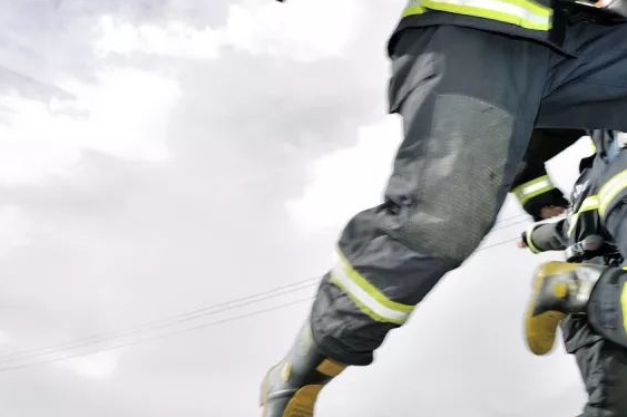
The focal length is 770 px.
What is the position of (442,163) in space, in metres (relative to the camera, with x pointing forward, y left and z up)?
(1.76, -0.30, 0.10)

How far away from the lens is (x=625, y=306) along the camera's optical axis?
282cm

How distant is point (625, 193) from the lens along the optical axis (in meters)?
3.19

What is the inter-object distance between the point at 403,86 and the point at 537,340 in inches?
73.9

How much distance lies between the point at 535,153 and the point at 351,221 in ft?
3.09

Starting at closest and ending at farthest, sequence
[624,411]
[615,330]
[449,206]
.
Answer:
[449,206], [615,330], [624,411]

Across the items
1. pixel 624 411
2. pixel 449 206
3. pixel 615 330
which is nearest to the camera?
pixel 449 206

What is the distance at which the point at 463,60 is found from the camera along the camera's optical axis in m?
1.82

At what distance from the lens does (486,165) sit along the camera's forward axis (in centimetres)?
175

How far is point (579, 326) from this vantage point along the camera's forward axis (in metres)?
3.81

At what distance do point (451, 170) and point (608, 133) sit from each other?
2.23 meters

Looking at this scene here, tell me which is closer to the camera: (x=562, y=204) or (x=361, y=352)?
(x=361, y=352)

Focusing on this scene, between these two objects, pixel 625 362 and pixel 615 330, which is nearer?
pixel 615 330

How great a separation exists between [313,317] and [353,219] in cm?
27

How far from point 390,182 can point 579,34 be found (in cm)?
61

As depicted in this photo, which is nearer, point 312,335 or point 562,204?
point 312,335

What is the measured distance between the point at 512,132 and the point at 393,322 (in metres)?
0.53

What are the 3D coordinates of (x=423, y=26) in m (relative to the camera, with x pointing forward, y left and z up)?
(1.92, -0.28, 0.46)

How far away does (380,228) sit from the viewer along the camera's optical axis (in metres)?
1.83

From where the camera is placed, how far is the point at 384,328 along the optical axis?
1.82 m

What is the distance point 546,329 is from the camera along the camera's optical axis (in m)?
3.34

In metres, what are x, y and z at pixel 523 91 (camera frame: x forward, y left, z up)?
(1.80, -0.50, 0.28)

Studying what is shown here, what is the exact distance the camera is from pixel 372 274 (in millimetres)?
1801
